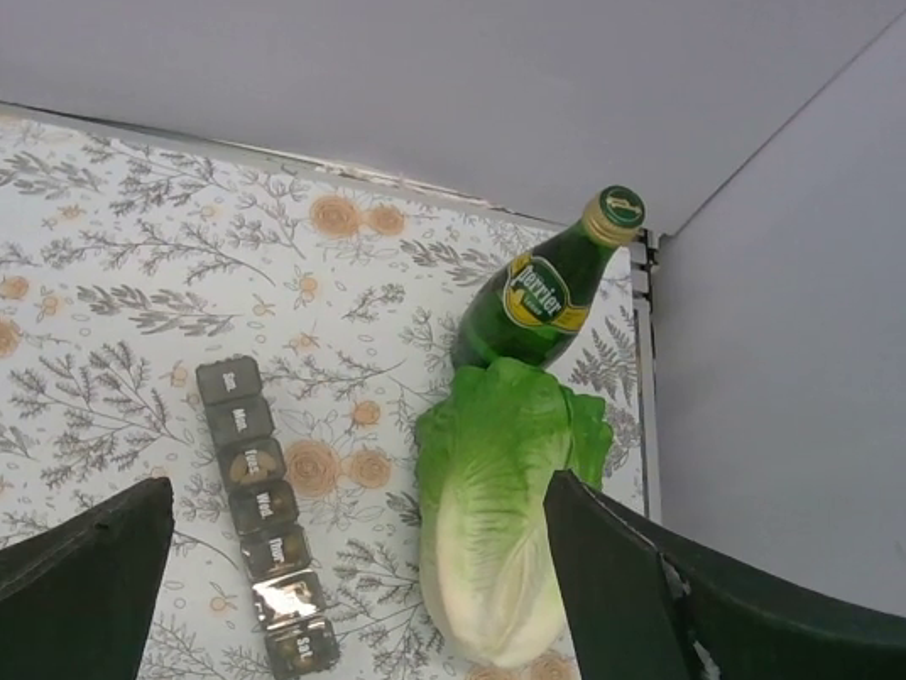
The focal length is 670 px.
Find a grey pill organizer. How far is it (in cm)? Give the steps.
Position in the image: (288, 596)
Edge pixels: (228, 360), (308, 671)
Apparent span = sqrt((308 - 228)**2 + (671 - 360)**2) = 321 px
Actual span ~ 19.7 cm
Depth = focal length * actual span / apparent span = 670 * 19.7 / 321 = 41.1 cm
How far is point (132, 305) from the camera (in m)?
0.455
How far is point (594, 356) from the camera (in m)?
0.523
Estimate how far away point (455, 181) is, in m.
0.547
